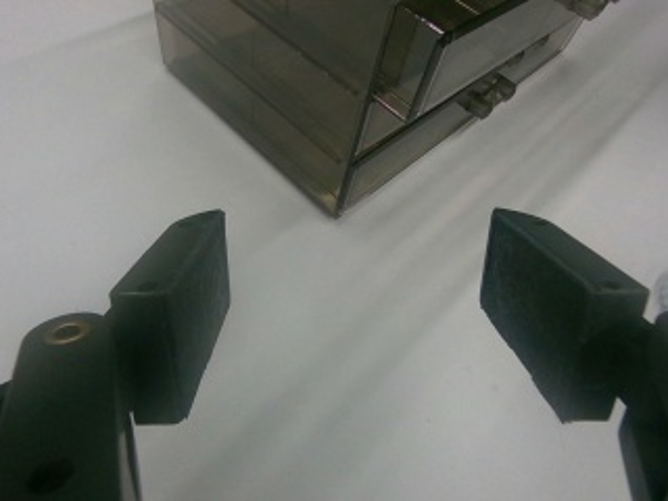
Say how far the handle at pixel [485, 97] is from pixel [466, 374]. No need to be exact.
Somewhere around 15 cm.

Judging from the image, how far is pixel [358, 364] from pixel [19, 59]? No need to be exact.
Around 23 cm, point to point.

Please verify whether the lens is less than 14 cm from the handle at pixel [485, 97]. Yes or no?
No

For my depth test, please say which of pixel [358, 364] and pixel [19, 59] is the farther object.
That would be pixel [19, 59].

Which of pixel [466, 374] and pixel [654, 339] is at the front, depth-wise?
Pixel [654, 339] is nearer the lens.

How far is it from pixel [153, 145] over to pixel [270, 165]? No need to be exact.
About 6 cm.

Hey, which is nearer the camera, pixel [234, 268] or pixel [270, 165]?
That's pixel [234, 268].

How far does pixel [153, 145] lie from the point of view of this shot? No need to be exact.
It's 22 cm away.

